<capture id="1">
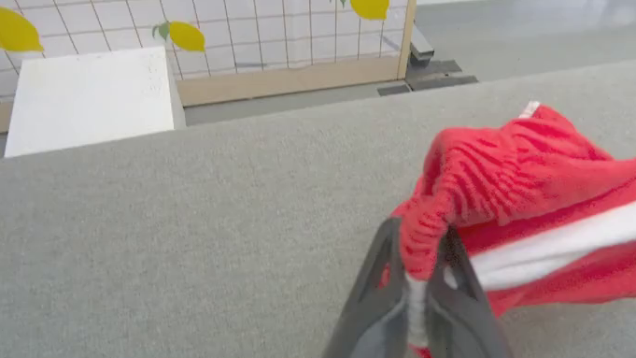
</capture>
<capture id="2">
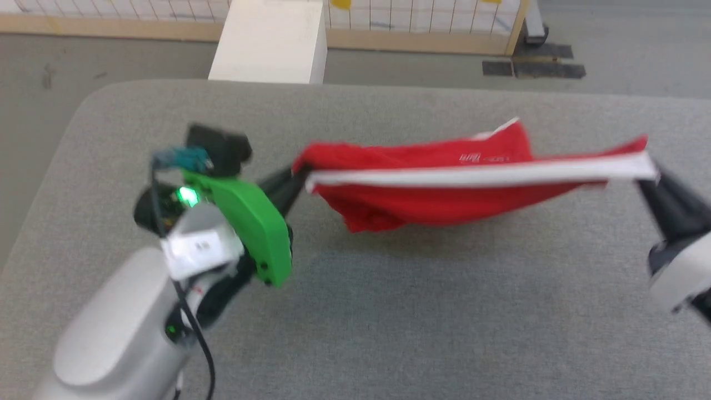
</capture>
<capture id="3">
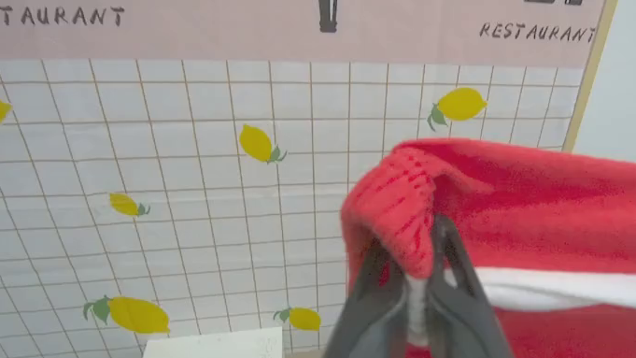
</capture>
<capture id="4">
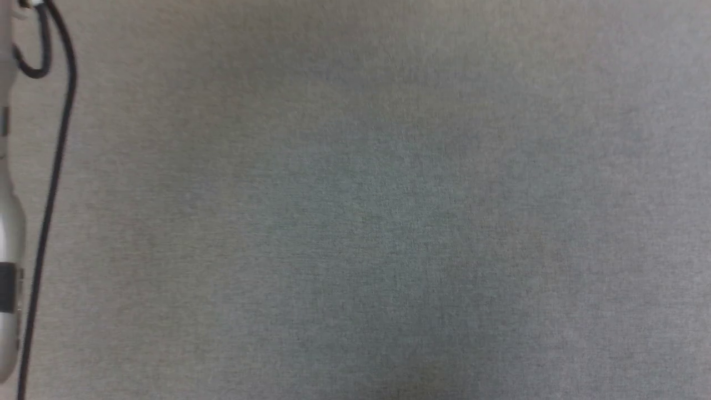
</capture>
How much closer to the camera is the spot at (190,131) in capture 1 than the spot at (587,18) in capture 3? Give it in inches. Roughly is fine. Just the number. 6
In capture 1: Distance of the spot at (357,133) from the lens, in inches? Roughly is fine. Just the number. 16
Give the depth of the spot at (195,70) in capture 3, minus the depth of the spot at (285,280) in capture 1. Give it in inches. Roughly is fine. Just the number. 11
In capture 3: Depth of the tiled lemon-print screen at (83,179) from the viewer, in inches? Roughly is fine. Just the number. 26
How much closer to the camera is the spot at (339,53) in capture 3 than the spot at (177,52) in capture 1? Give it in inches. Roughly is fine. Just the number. 12
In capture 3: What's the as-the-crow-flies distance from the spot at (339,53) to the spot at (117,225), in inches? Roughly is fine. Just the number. 16
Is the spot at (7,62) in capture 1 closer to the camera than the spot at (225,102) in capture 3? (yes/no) No.
